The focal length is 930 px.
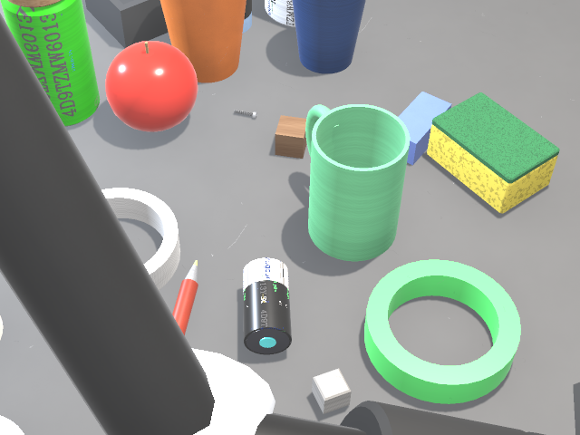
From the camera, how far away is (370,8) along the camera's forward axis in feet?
3.013

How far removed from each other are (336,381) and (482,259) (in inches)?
6.60

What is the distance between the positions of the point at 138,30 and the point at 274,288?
34.2cm

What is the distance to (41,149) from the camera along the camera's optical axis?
0.291 meters

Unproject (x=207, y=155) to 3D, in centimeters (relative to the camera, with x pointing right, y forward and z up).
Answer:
(-6.9, 77.8, 5.2)

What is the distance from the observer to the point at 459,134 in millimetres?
738

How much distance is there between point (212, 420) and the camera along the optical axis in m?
0.342

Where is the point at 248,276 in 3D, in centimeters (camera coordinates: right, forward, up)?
(-2.9, 65.6, -4.2)

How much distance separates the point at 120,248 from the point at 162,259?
0.358 meters

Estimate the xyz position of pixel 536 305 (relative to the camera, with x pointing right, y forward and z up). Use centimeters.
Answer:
(17.9, 67.7, -6.4)

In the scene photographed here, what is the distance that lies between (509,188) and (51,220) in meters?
0.486

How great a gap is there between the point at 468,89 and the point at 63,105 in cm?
35.8

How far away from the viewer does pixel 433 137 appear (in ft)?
2.494

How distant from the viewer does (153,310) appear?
0.324 m

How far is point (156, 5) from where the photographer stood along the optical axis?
2.823ft

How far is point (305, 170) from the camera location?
76.7 cm

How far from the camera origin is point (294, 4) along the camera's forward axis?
2.648 feet
